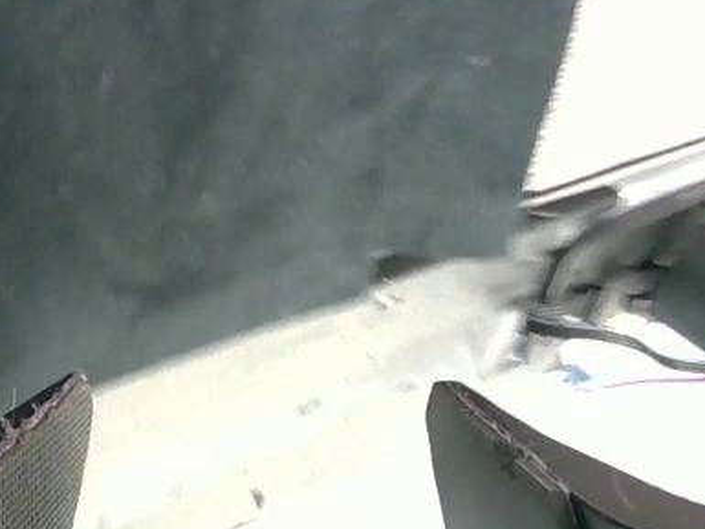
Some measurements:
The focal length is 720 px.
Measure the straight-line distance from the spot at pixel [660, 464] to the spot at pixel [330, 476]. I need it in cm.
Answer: Roughly 40.3 cm
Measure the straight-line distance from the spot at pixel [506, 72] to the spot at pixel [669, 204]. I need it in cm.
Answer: Roughly 16.8 cm
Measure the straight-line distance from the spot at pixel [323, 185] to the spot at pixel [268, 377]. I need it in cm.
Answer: Roughly 7.4 cm
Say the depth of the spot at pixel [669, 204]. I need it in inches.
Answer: Roughly 13.6 in
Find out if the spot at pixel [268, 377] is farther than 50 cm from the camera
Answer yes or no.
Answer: No
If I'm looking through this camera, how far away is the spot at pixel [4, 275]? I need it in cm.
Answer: Roughly 15.5 cm
